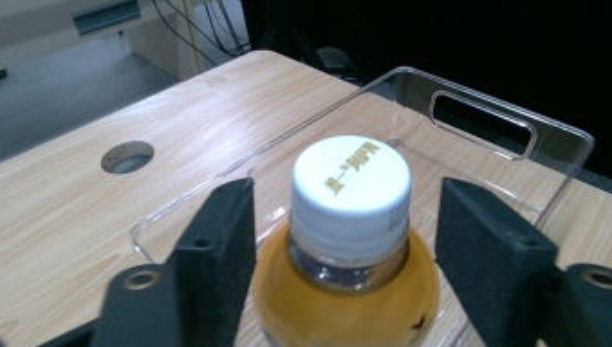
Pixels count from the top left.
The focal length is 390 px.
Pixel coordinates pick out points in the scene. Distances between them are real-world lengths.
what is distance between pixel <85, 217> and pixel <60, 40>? 116.2 centimeters
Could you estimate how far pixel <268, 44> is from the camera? 138.1 centimeters
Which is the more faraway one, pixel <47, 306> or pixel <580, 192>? Pixel <580, 192>
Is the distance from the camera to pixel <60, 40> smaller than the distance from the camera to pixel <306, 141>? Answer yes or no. No
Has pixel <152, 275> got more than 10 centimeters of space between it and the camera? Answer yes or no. No
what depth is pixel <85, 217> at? 31.9 centimeters
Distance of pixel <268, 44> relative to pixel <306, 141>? 108.7 centimeters
